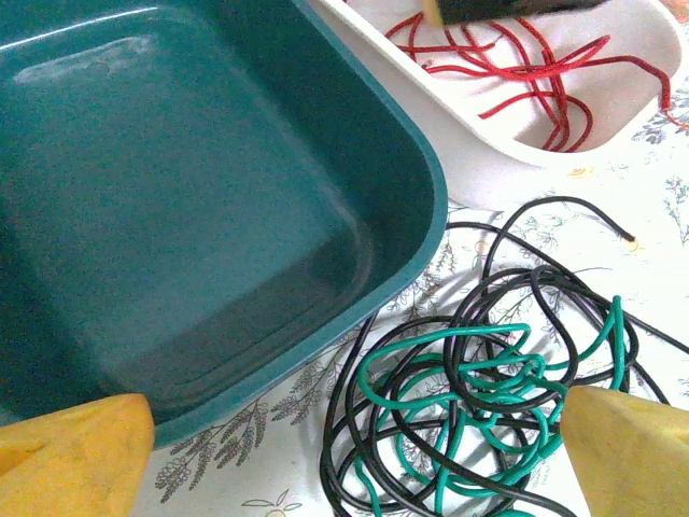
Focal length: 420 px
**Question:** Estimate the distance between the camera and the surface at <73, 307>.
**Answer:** Its depth is about 17.3cm.

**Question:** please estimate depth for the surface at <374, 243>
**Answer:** That's 20.4cm.

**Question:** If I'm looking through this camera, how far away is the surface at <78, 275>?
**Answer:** Estimated at 17.9cm.

